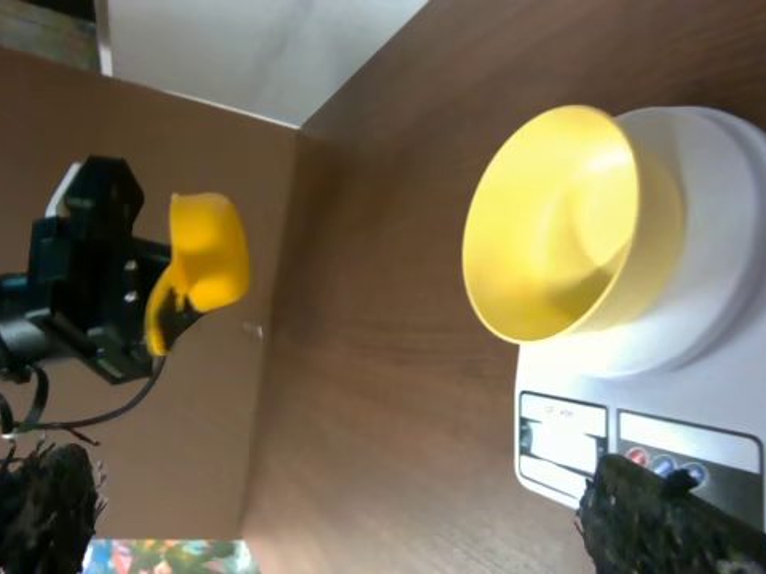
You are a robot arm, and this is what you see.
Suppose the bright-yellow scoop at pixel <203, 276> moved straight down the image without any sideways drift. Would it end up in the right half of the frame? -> no
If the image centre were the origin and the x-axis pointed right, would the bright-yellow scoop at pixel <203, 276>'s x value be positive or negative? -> negative
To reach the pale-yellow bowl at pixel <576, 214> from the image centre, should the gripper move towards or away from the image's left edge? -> away from
